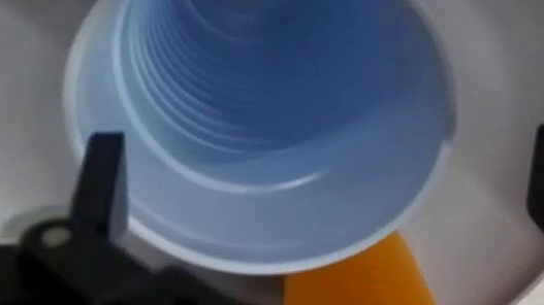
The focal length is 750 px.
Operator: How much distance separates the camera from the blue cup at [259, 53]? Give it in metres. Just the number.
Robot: 0.276
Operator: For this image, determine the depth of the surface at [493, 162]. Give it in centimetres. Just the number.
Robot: 33.0
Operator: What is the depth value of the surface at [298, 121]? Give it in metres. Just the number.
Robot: 0.239
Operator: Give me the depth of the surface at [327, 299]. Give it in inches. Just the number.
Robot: 12.0
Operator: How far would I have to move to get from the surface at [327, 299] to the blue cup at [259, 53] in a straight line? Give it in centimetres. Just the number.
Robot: 10.0
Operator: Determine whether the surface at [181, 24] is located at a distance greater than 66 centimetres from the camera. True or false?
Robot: False
